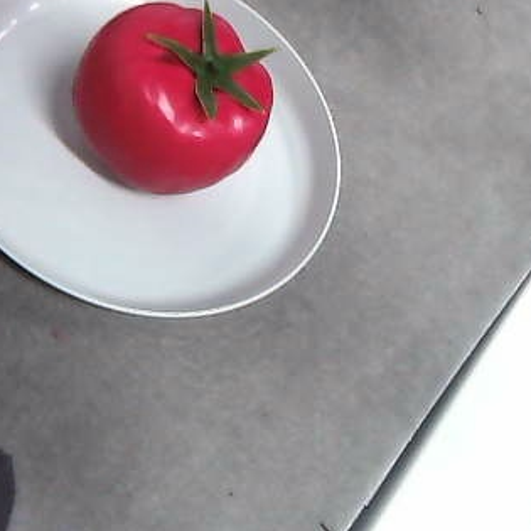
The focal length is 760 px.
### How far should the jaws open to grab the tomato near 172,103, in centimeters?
~8cm

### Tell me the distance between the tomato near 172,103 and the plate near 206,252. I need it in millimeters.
~74mm

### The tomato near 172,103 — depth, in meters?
~0.31m

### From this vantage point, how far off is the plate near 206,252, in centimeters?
~35cm

